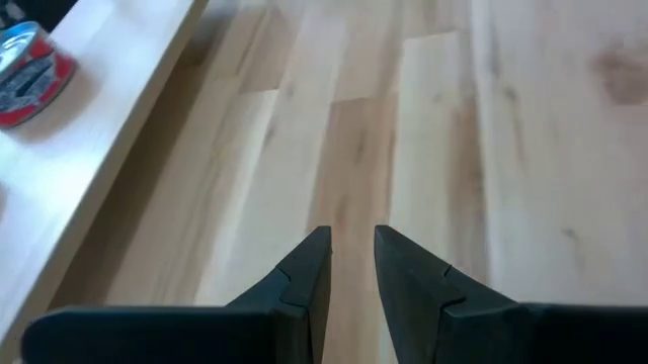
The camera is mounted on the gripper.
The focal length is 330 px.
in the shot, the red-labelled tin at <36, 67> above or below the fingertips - Above.
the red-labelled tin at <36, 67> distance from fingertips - 28.5 cm.
